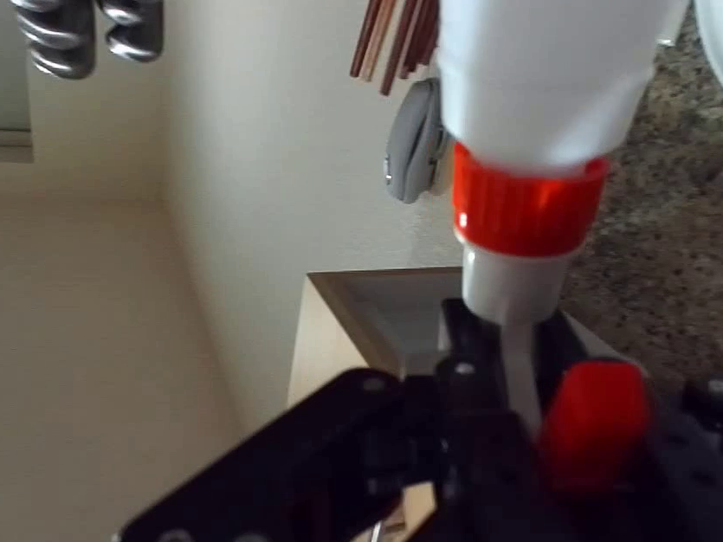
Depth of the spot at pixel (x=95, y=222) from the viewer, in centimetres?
Approximately 414.7 cm

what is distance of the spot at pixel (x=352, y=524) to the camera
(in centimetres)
Approximately 11.6 cm

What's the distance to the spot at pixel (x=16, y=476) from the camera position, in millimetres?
Approximately 2594 mm

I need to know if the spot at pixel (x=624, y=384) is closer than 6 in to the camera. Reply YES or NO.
YES

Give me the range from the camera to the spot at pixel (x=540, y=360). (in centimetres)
Approximately 14.7 cm

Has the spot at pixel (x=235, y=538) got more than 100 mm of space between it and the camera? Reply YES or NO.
NO

